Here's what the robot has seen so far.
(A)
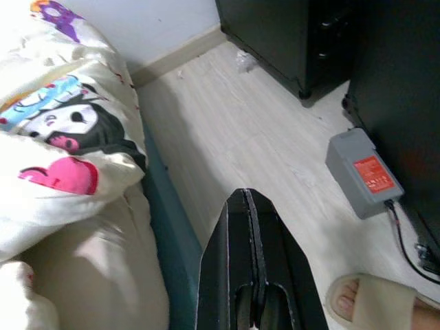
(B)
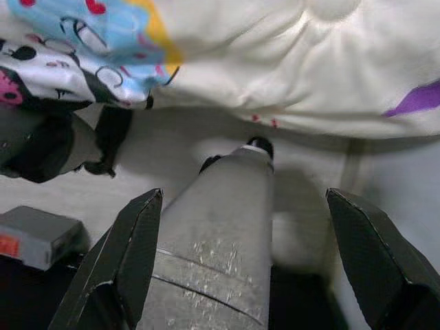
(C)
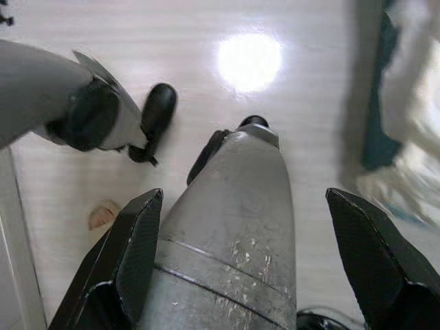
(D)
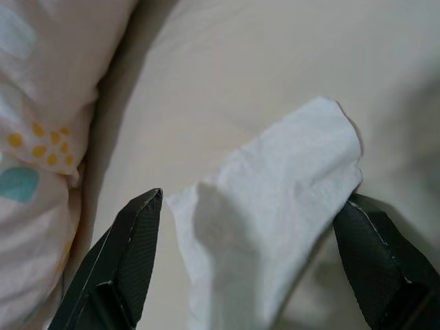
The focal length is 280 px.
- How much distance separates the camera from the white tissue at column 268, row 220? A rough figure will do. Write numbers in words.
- One hundred eleven millimetres
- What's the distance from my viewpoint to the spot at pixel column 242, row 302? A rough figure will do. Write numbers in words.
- One hundred nine millimetres
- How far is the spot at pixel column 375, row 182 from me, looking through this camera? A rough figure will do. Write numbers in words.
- Ninety-nine millimetres
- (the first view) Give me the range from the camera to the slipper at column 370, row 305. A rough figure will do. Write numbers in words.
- Five hundred fifty-three millimetres
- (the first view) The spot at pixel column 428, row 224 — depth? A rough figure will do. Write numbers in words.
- Five hundred forty-three millimetres
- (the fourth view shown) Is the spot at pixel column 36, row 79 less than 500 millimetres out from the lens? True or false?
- True
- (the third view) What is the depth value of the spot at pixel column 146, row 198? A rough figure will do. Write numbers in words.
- Ninety-eight millimetres
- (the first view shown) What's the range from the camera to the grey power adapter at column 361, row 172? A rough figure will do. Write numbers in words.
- Six hundred ten millimetres
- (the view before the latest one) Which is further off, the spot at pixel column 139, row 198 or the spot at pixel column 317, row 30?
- The spot at pixel column 317, row 30
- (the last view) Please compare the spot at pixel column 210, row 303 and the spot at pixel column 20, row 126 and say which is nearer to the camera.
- The spot at pixel column 210, row 303
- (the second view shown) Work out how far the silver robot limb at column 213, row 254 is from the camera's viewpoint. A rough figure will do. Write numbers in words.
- One hundred thirty-nine millimetres
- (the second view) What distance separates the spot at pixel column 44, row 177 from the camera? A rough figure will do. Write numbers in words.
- Two hundred eighty-six millimetres
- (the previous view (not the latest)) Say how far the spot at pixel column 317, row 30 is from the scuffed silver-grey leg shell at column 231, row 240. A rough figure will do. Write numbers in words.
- Five hundred sixty millimetres
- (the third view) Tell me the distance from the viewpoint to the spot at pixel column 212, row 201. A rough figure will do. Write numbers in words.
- One hundred forty-eight millimetres
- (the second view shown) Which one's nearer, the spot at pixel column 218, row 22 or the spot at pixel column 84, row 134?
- The spot at pixel column 218, row 22
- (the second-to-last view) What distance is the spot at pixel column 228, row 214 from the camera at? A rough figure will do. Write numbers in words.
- One hundred forty millimetres
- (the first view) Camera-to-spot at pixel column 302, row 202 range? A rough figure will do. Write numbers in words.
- Seven hundred twenty-nine millimetres
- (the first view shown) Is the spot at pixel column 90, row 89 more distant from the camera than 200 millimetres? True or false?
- True
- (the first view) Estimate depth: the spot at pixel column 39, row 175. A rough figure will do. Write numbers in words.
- Two hundred seventy millimetres
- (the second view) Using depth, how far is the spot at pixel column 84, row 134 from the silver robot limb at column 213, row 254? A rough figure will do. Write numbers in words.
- Two hundred seventy-six millimetres
